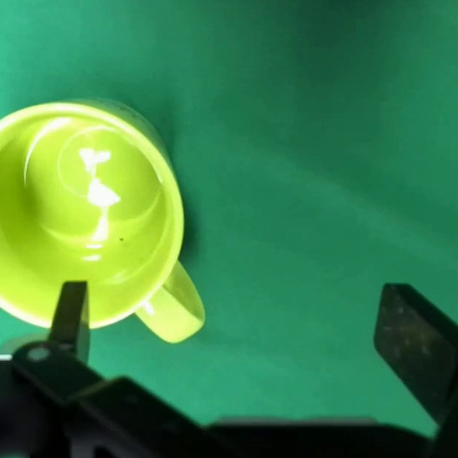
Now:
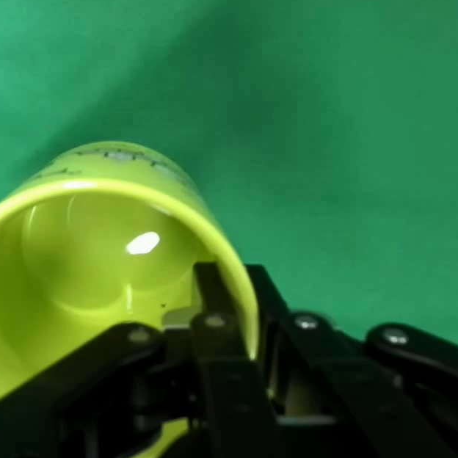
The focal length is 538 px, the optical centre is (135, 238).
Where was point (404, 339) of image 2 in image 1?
on the gripper
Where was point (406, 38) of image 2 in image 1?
[210, 215]
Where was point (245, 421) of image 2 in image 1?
on the gripper
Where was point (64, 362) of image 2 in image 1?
on the gripper
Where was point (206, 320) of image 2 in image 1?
on the gripper
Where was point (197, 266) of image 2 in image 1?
on the gripper
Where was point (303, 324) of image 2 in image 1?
on the gripper
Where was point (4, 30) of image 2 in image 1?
out of view
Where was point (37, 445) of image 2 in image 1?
on the gripper
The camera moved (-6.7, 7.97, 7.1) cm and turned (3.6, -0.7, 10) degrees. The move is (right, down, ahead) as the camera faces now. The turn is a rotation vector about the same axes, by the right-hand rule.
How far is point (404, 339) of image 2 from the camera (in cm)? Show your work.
Same point in image 1: it moves with the camera, so can't triangulate
Estimated depth ≈ 11.8 cm
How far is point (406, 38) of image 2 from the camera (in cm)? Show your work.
Same point in image 1: (210, 215)
Lens distortion: small
With the camera's turn undone = (210, 215) rotated by (-3.6, 0.7, -10) degrees = (214, 235)
Disparity in y = 235 − 38 = 197 px
Pixels from centre = 235 − 238 = -3 px
Depth = (focal length × move down − pixels from centre × move ahead) ÷ disparity = (538 × 7.97 − (-3) × 7.1) ÷ 197 = (4287.86 − (-21.3)) ÷ 197 = 4309.16 ÷ 197 = 21.9 cm
